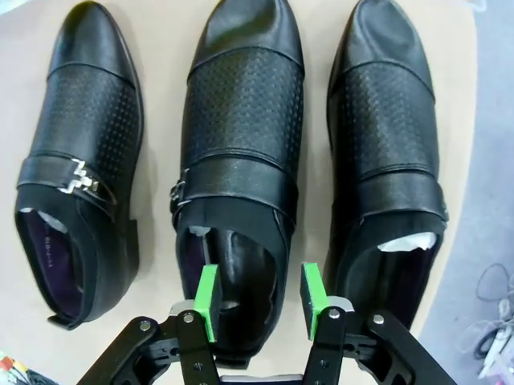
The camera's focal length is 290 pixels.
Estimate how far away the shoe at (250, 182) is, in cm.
16.7
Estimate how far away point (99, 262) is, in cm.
18.3
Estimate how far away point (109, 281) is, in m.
0.199
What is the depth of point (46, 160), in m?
0.159
